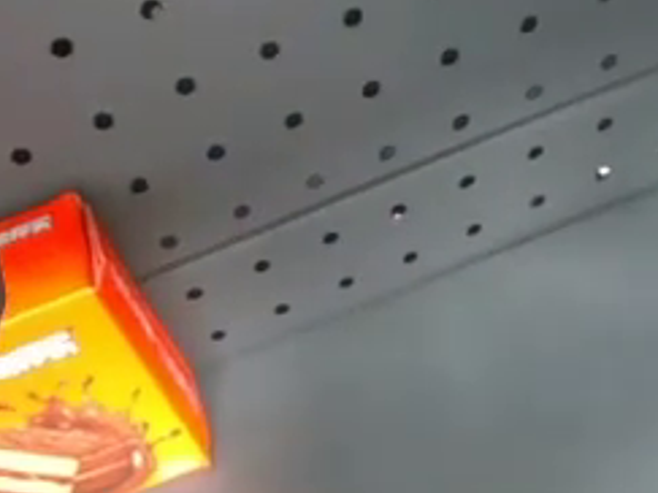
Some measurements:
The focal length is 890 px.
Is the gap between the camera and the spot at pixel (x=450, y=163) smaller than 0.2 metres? Nope.
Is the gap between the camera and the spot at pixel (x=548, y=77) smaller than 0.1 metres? Nope.
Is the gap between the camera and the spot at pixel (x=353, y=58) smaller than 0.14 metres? Nope.
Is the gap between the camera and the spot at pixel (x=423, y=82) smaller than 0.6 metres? Yep.
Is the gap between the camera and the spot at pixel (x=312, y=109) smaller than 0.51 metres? Yep.
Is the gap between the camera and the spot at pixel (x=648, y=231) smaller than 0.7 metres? Yep.
